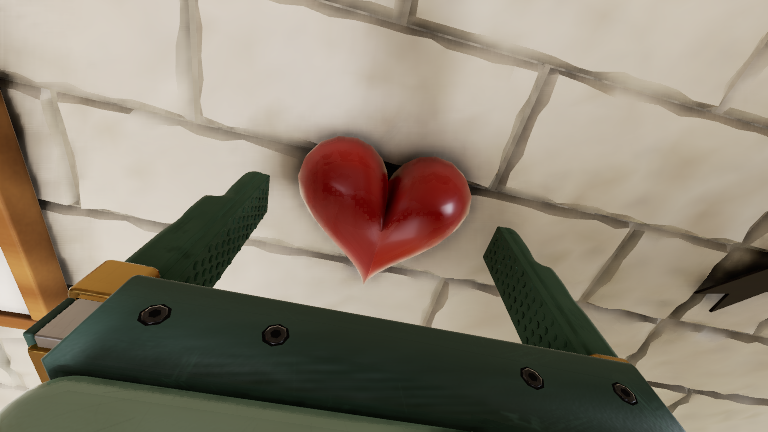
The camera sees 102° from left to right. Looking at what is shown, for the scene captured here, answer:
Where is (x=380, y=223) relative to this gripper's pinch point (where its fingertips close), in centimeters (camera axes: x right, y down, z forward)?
(-0.2, 0.3, 1.0)

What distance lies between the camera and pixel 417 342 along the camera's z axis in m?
0.062

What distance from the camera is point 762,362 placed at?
26.8 centimetres

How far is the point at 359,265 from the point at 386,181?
53mm

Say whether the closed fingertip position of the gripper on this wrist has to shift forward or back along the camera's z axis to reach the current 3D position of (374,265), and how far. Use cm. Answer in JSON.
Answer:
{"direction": "forward", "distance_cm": 2.6}

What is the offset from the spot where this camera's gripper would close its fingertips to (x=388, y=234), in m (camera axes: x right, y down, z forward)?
(0.003, 0.009, 0.012)

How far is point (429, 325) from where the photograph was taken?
9.69 inches

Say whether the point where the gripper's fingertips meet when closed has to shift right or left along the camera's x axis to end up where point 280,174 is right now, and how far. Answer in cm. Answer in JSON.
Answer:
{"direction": "left", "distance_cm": 6.1}

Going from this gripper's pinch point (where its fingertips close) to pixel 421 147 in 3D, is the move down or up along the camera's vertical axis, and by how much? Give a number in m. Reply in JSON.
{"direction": "up", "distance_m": 0.040}

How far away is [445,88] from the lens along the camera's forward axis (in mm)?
161

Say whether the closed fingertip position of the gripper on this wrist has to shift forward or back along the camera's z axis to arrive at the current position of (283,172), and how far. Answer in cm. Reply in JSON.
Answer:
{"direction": "forward", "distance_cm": 3.1}

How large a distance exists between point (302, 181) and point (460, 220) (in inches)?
3.54

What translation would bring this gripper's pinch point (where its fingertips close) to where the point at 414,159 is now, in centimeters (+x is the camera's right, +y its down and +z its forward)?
(1.7, -3.3, 2.3)

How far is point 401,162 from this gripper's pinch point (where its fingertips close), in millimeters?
43

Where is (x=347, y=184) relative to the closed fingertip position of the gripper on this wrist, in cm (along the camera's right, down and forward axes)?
(-1.8, -1.7, 0.4)

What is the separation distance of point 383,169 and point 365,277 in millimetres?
67

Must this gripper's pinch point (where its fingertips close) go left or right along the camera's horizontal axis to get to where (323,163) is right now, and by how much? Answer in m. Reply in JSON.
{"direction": "left", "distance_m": 0.031}

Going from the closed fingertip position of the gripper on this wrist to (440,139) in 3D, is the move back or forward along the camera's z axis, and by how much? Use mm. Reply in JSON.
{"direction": "forward", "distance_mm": 21}

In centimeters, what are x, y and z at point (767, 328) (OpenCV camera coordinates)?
(30.7, 9.0, 24.9)

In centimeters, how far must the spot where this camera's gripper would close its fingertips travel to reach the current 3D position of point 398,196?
1.6
